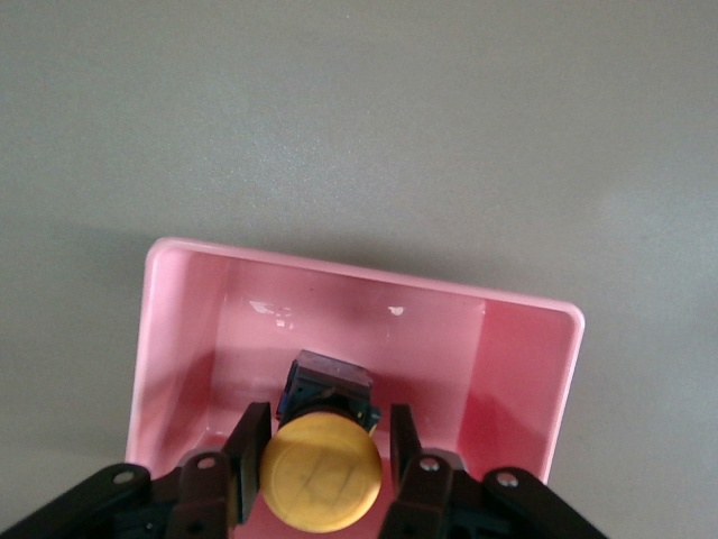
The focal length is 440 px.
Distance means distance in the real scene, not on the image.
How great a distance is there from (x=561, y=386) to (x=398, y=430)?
6.2 centimetres

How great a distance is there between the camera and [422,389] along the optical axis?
218mm

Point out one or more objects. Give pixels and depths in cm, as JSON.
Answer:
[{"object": "bin floor", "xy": [369, 326], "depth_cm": 21.2}, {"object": "yellow button", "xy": [321, 469], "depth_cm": 13.4}]

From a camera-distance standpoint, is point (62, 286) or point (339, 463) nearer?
point (339, 463)

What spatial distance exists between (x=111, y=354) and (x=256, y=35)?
0.164m

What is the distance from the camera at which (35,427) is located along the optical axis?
208mm

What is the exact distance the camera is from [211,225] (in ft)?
0.665

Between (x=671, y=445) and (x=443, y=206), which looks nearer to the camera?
(x=443, y=206)

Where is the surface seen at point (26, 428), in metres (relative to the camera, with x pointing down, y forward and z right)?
(0.076, 0.208, -0.162)

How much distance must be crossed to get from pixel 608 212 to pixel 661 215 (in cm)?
2.8

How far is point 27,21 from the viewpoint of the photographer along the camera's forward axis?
188 mm

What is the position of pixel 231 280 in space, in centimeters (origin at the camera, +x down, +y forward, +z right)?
(0.4, 20.5, -6.1)

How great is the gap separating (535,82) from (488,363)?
0.135m

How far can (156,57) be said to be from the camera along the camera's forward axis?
193mm

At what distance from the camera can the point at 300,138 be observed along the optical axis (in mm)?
201

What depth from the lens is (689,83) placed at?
21.1 cm

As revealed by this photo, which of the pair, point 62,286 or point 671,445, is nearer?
point 62,286

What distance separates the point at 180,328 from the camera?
0.159 m
